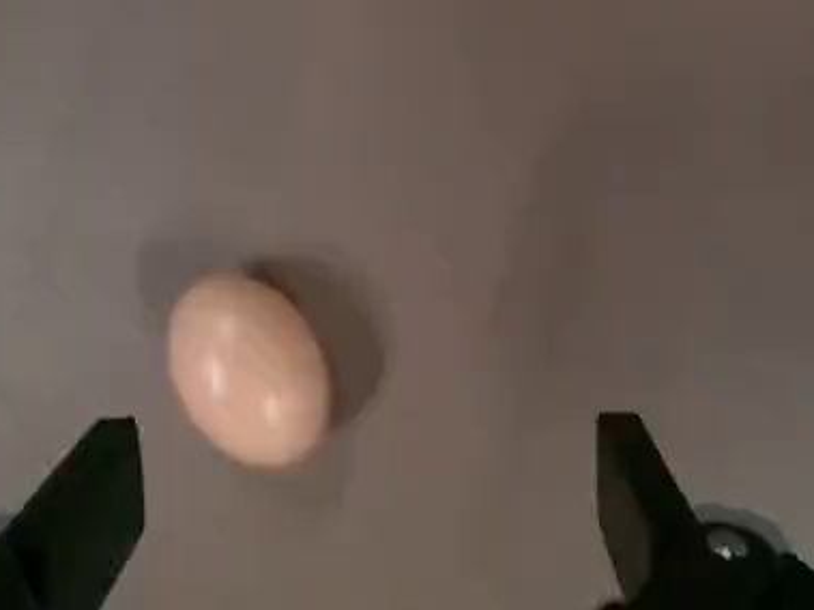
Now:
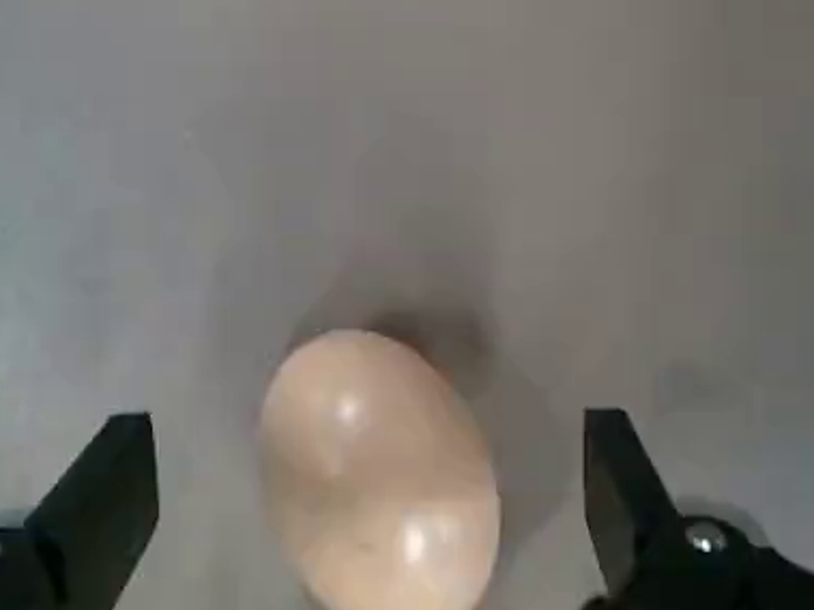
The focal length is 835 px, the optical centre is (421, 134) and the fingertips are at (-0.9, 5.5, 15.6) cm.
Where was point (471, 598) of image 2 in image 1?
[309, 439]
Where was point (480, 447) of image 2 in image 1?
[313, 346]
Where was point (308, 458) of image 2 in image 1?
[200, 361]
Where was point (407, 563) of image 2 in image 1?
[259, 420]
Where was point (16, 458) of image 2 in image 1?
out of view
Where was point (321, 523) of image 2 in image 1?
[208, 396]
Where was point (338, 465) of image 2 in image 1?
[220, 364]
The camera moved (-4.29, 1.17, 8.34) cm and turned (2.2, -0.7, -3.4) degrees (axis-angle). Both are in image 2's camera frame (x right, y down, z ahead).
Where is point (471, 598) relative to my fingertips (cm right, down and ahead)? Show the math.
Match in image 1: (309, 439)
Lens distortion: small
With the camera's turn undone = (309, 439) rotated by (-2.2, 0.7, 3.4) degrees = (299, 468)
Disparity in x = 299 - 471 = -172 px
Pixels from centre = 299 - 421 = -122 px
Depth = (focal length · move right - pixels from centre · move ahead) / disparity = (835 · (-4.29) - (-122) · 8.34) / (-172) = (-3582.15 - (-1017.48)) / (-172) = -2564.67 / (-172) = 14.9 cm
Right of the camera = (x - centre x) · depth / focal length = (471 - 421) · 14.9 / 835 = 0.9 cm
Down from the camera = (y - centre y) · depth / focal length = (598 - 134) · 14.9 / 835 = 8.3 cm
Offset = (right, down, depth) - fingertips = (0.9, 8.3, 14.9) - (-0.9, 5.5, 15.6) = (1.8, 2.8, -0.7) cm
Between the fingers? no
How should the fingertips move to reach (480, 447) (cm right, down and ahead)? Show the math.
Match in image 1: (313, 346)
Lens distortion: small
With the camera's turn undone = (313, 346) rotated by (-2.2, 0.7, 3.4) degrees = (309, 374)
Disparity in x = 309 - 480 = -171 px
Pixels from centre = 309 - 421 = -112 px
Depth = (focal length · move right - pixels from centre · move ahead) / disparity = (835 · (-4.29) - (-112) · 8.34) / (-171) = (-3582.15 - (-934.08)) / (-171) = -2648.07 / (-171) = 15.5 cm
Right of the camera = (x - centre x) · depth / focal length = (480 - 421) · 15.5 / 835 = 1.1 cm
Down from the camera = (y - centre y) · depth / focal length = (447 - 134) · 15.5 / 835 = 5.8 cm
Offset = (right, down, depth) - fingertips = (1.1, 5.8, 15.5) - (-0.9, 5.5, 15.6) = (2.0, 0.3, -0.1) cm
Between the fingers? yes
